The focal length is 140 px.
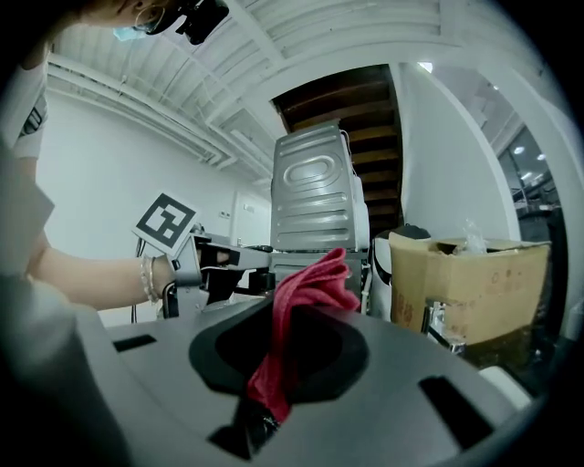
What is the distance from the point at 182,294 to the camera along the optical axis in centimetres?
13.1

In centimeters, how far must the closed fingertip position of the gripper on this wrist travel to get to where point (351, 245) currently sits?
57.2

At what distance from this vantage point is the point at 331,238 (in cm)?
63.6

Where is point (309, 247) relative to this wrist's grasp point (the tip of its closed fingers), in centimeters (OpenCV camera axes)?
(13.5, 2.0, 57.5)

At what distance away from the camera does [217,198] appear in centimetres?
208.1

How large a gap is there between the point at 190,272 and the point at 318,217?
24.89 inches

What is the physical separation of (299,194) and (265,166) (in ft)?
5.591

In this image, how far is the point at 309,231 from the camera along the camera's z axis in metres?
0.696

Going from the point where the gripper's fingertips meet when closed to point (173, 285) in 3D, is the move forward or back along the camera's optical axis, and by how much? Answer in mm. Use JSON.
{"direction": "forward", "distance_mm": 25}

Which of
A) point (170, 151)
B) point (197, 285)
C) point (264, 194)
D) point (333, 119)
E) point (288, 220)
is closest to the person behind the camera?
point (197, 285)

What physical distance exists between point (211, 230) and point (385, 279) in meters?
2.250

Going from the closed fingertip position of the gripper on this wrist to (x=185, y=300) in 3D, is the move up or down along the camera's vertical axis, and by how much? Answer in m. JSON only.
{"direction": "down", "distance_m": 0.026}

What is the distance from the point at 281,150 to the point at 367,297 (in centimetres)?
101.2

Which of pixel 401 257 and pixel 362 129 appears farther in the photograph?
pixel 362 129

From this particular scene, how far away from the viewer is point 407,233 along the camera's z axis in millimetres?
891

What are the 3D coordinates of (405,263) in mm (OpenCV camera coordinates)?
(477, 118, 432)

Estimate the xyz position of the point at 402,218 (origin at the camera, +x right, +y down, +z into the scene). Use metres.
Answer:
(1.895, -0.234, 1.798)

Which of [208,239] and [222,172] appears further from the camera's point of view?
[222,172]

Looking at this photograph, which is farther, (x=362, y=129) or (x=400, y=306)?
(x=362, y=129)

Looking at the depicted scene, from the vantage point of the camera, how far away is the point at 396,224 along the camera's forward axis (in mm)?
1873

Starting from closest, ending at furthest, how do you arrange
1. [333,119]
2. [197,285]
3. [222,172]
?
1. [197,285]
2. [333,119]
3. [222,172]

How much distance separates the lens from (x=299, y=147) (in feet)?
2.654

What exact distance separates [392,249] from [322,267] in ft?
2.390

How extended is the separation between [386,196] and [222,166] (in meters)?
2.507

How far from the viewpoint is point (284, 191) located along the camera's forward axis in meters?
0.813

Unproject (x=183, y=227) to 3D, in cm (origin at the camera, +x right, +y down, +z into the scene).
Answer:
(-11.1, -0.6, 13.3)

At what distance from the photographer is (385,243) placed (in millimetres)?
1061
